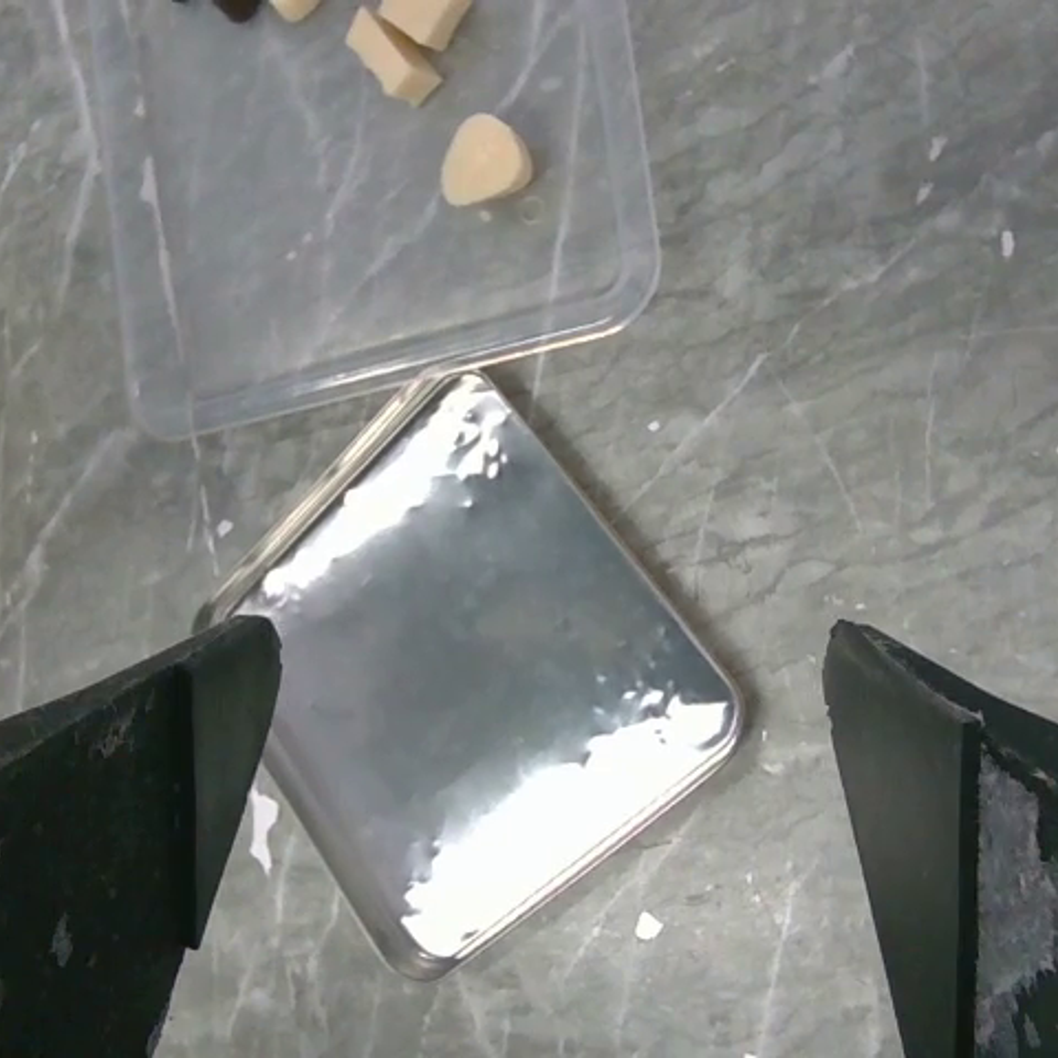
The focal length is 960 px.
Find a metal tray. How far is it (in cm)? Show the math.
Pixel: (512, 710)
Opposite edges: (306, 500), (592, 864)
Apparent size = √((592 − 306)² + (864 − 500)²) = 463 px
Real size ≈ 18.7 cm
Depth = focal length × real size / apparent size = 960 × 18.7 / 463 = 38.8 cm
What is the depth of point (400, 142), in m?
0.385
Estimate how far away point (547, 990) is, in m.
0.363
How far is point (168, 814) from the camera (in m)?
0.111
